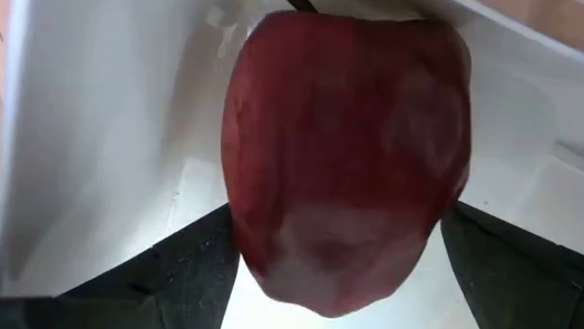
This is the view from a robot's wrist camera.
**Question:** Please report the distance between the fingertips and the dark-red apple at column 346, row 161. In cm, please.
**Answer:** Roughly 3.1 cm.

